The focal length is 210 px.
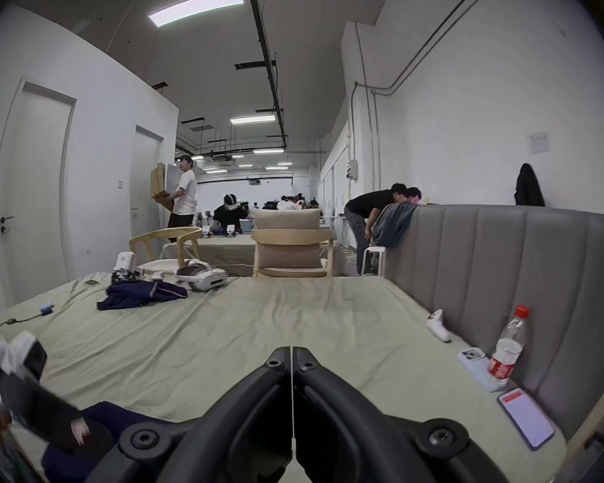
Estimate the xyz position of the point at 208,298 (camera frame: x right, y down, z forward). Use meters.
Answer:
(-0.373, 0.226, 0.785)

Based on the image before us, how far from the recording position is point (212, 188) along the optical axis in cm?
720.7

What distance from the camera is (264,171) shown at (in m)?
7.330

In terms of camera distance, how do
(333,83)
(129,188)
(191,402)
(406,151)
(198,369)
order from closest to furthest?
(191,402)
(198,369)
(129,188)
(406,151)
(333,83)

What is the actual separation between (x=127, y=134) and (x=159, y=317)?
3056mm

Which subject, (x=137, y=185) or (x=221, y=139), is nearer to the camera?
(x=137, y=185)

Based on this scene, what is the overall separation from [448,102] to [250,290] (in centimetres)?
286.5

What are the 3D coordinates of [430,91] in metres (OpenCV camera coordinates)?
(1.741, -2.045, 2.110)

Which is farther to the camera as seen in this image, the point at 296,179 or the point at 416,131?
the point at 296,179

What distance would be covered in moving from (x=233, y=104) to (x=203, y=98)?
3.853 ft

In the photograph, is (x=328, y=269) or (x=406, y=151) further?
(x=406, y=151)

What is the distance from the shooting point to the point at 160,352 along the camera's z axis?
405mm

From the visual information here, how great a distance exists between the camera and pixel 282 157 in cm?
729.0

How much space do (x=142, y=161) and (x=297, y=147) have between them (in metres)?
6.310

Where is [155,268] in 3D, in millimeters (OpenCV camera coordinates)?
(-1070, 183, 1325)

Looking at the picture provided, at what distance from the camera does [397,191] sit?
8.213 ft

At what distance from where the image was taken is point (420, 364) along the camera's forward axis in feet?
1.285

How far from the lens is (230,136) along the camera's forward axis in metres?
7.761

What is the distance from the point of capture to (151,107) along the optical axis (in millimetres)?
2501

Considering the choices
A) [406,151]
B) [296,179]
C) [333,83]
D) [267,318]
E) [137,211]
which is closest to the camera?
[267,318]

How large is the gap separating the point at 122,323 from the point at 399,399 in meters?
0.806

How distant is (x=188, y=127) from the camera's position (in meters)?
7.696

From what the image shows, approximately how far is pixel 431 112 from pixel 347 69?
9.617 feet
